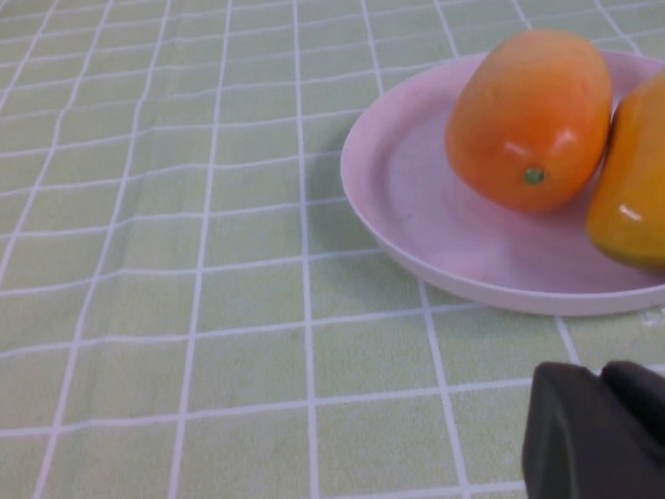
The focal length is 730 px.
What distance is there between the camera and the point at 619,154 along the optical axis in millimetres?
281

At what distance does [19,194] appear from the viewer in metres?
0.39

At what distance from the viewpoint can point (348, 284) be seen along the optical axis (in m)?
0.31

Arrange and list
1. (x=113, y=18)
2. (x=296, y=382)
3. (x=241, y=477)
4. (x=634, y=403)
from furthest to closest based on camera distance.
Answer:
(x=113, y=18) → (x=296, y=382) → (x=241, y=477) → (x=634, y=403)

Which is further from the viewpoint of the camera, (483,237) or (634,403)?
(483,237)

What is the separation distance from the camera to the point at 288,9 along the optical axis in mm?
525

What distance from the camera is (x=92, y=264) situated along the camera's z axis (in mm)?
339

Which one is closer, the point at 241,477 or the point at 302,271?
the point at 241,477

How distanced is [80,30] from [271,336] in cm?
35.5

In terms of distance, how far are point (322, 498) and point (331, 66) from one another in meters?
0.29

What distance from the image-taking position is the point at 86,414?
0.896ft

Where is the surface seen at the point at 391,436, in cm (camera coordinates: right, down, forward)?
(2.0, 6.4, 25.1)

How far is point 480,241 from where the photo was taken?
12.46 inches

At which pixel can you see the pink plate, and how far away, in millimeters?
(410, 204), 341 millimeters

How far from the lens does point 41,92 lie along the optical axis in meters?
0.47

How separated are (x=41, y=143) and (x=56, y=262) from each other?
11.5 cm

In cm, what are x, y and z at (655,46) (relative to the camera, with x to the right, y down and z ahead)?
(18.3, -11.5, 42.7)

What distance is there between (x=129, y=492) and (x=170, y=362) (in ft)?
0.18
